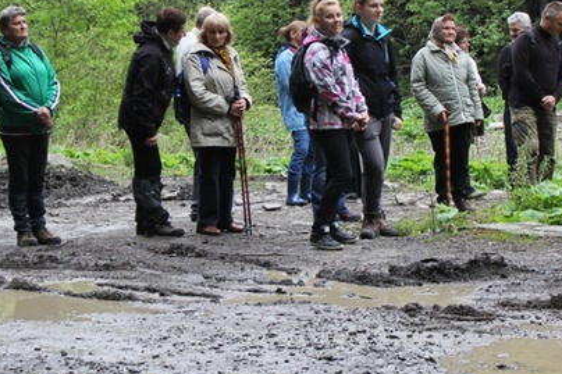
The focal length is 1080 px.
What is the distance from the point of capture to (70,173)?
16.0m

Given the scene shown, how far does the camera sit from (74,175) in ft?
51.9

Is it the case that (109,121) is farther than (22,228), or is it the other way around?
(109,121)

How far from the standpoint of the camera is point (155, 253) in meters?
8.90

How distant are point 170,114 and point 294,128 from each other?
13320 millimetres

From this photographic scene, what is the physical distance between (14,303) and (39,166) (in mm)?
2626

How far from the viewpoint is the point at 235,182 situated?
49.7 ft

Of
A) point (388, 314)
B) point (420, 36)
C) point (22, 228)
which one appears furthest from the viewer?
point (420, 36)

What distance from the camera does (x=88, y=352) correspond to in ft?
18.1

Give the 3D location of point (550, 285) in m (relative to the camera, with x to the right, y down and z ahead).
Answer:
(1.76, 0.64, 7.08)

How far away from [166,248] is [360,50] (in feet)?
8.87

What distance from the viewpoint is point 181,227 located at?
1080 centimetres

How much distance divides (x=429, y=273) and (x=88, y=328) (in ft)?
8.66

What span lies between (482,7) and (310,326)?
3838 centimetres

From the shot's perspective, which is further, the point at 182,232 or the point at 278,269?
the point at 182,232

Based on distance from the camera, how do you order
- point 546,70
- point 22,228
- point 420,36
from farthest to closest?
point 420,36 > point 546,70 > point 22,228

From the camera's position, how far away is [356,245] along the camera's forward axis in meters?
9.29

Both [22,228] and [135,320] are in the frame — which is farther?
[22,228]

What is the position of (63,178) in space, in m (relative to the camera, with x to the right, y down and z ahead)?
(-3.14, -0.12, 15.52)

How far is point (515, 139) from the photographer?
11.7m

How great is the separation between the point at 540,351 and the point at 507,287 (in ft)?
5.70

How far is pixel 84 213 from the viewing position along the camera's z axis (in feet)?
41.2

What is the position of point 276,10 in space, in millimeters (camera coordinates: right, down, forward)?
(-213, -7749, 47087)
